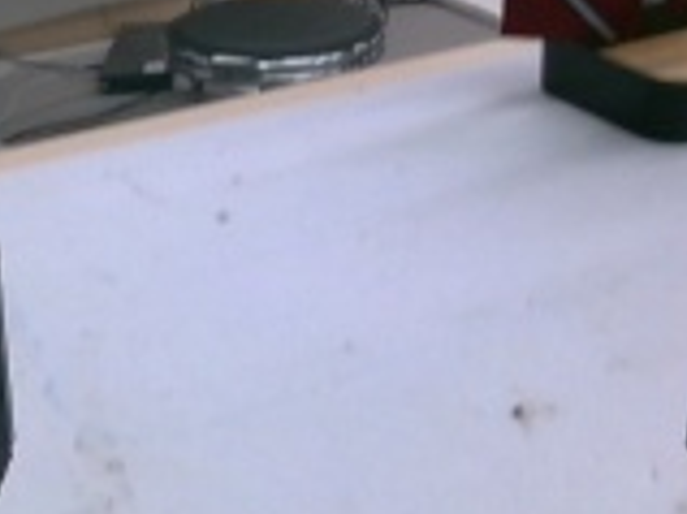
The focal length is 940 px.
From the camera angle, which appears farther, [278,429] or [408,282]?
[408,282]

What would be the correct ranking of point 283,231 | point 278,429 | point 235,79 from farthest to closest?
point 235,79 → point 283,231 → point 278,429

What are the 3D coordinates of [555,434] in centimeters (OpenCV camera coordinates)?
(5.8, 4.9, 26.6)

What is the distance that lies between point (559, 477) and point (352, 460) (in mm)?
54

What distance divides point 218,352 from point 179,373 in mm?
15

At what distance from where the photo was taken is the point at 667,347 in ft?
0.981

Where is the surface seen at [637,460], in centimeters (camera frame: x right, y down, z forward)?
(7.7, 5.4, 25.7)

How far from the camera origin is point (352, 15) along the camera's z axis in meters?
1.361

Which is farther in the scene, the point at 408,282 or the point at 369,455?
the point at 408,282

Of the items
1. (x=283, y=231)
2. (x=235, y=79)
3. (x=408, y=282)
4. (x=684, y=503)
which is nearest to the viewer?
(x=684, y=503)

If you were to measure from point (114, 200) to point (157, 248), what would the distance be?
0.047m

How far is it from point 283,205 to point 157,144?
0.089 m

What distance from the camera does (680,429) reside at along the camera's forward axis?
266 mm

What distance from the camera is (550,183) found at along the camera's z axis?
396 millimetres

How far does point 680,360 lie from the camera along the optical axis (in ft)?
0.963

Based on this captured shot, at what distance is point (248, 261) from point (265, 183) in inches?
2.47

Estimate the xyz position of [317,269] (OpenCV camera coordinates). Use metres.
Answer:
(-0.010, 0.005, 0.341)

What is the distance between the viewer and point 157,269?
1.123 ft

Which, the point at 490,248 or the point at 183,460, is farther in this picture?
the point at 490,248

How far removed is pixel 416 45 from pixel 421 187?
2.197m

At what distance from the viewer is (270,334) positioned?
0.306 m

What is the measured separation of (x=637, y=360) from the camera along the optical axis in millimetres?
294

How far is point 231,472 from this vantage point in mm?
252
